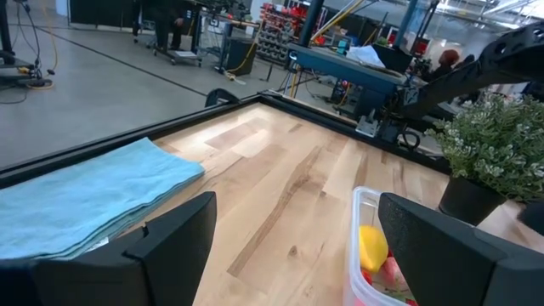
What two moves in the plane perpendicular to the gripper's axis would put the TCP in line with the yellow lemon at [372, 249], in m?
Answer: 0.096 m to the right / 0.141 m down.
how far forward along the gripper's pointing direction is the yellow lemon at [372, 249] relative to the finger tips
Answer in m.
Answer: Approx. 0.149 m.
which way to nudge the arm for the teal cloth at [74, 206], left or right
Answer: Left.
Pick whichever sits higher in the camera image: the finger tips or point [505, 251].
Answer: The finger tips.
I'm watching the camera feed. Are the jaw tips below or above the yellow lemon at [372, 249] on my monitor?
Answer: Above.
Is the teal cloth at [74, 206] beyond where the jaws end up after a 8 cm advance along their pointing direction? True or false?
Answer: True.
